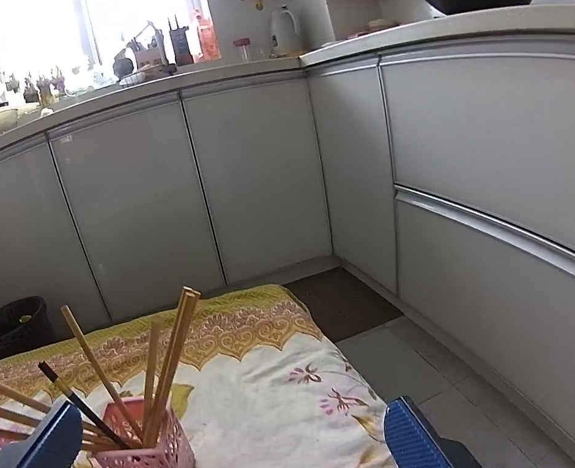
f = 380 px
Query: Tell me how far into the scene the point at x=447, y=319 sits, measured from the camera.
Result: The camera's distance to the point at x=447, y=319 comes out to 84.4 cm.
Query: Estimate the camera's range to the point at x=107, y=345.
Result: In this image, the depth of the point at x=107, y=345 is roughly 57.1 cm.
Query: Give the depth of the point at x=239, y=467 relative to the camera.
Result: The camera sees the point at x=239, y=467 at a depth of 34.5 cm.
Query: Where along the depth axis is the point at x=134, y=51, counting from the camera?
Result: From the viewpoint of this photo, the point at x=134, y=51 is 142.2 cm away.
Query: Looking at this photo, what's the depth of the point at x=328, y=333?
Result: The camera sees the point at x=328, y=333 at a depth of 107.2 cm.
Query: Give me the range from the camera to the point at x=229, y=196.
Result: The photo places the point at x=229, y=196 at a depth of 116.7 cm.
